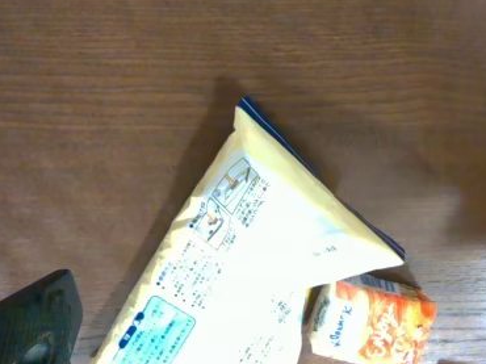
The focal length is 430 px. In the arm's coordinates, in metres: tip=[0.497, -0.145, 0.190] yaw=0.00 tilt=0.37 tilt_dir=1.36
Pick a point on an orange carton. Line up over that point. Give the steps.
Orange carton: at (372, 318)
Where the gripper would land: (269, 175)
Offset right in the picture ≈ 0.068 m
Offset up in the picture ≈ -0.099 m
Picture right, in the arm's axes = (cos(yaw), sin(yaw)) = (cos(0.00), sin(0.00)) = (1.000, 0.000)
Picture up, in the arm's axes = (-sin(yaw), cos(yaw)) = (0.000, 1.000)
Move = offset right × picture right + offset up × picture up = 0.068 × (1.000, 0.000) + (-0.099) × (0.000, 1.000) = (0.068, -0.099) m
New position = tip + move = (0.497, -0.145) + (0.068, -0.099) = (0.565, -0.244) m
Distance to move = √(0.068² + (-0.099)²) = 0.120 m
Lined up before moving (within 0.02 m)? 0.120 ≥ 0.02, so no
